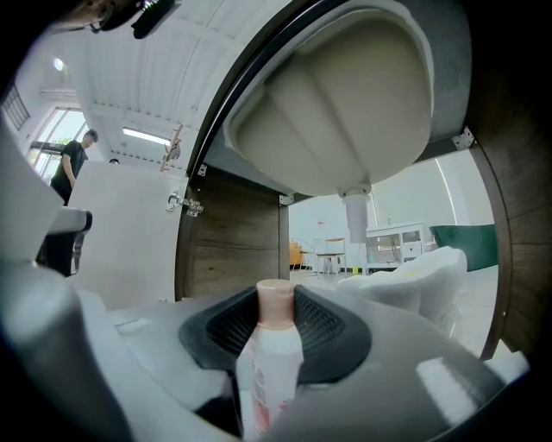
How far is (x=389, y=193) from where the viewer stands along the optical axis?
6.922 ft

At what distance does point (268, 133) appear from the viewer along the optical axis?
0.665 feet

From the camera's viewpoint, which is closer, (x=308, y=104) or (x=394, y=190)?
(x=308, y=104)

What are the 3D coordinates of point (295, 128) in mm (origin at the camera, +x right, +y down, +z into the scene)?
(30, -142, 174)

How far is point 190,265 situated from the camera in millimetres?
320

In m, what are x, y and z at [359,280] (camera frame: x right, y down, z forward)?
(0.463, 0.337, 0.611)

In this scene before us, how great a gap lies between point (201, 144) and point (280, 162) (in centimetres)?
18.5

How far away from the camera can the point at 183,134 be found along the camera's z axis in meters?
2.058

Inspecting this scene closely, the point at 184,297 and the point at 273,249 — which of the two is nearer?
the point at 184,297

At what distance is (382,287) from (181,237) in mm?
771

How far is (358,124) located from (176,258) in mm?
484

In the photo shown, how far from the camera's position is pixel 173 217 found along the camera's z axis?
0.969ft

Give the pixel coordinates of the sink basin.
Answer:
[337,104]

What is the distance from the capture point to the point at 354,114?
131mm

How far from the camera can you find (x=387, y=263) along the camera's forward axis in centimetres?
155.6

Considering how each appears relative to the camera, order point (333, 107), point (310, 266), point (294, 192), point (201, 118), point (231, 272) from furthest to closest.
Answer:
1. point (310, 266)
2. point (201, 118)
3. point (294, 192)
4. point (231, 272)
5. point (333, 107)

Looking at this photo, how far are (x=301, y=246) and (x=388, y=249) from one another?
6.751ft

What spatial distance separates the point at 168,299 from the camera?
9.78 inches

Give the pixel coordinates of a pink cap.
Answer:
(276, 306)
